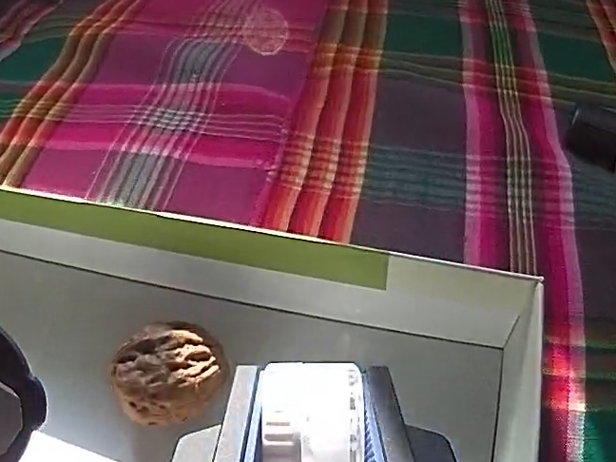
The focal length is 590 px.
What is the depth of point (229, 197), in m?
0.202
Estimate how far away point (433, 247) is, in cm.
18.5
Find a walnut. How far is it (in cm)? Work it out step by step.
Pixel: (168, 370)
Edges: (168, 322), (168, 423)
Span in the image = 423 - 322 = 101 px
Physical span ≈ 2.5 cm
Depth = focal length · physical span / span in the image = 590 · 2.5 / 101 = 14.6 cm
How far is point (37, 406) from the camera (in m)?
0.120
